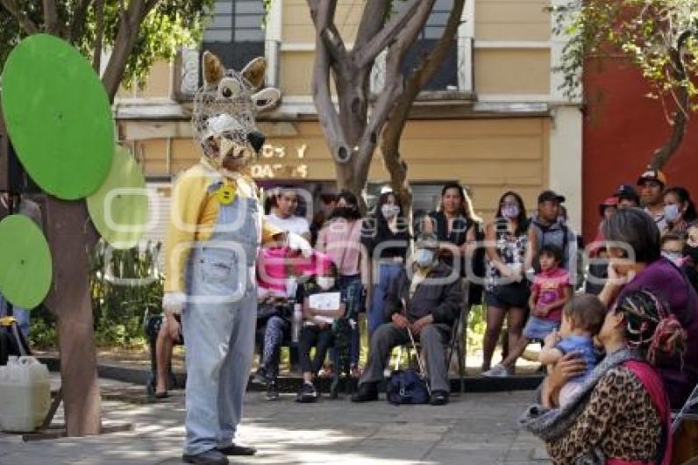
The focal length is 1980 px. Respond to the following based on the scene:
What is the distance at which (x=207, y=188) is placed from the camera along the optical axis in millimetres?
11970

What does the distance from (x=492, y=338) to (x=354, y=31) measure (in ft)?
57.9

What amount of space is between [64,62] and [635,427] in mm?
6509

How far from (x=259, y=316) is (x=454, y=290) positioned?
1746 mm

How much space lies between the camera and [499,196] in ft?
116

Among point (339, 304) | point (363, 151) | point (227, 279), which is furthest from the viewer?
point (363, 151)

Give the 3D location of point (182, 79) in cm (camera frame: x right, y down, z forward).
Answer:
(-309, -285, 3689)

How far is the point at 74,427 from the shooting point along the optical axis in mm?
13393

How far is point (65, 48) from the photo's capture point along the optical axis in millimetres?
13002

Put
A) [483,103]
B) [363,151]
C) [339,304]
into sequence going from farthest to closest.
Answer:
[483,103] → [363,151] → [339,304]

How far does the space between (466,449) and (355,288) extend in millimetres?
4884

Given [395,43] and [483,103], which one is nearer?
[395,43]

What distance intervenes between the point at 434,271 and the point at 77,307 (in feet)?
15.1

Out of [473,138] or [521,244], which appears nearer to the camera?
[521,244]

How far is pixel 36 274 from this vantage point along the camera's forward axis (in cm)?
1331

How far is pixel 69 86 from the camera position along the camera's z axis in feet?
42.5

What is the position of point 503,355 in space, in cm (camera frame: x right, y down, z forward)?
(152, 121, 1946)

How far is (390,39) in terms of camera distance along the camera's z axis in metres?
21.6

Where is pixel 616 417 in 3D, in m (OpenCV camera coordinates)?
(1.01, 0.69, 7.44)

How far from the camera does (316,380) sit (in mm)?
17804

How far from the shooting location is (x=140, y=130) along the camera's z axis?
37349mm

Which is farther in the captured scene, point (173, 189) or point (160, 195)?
point (160, 195)

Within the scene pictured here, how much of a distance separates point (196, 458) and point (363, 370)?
564cm
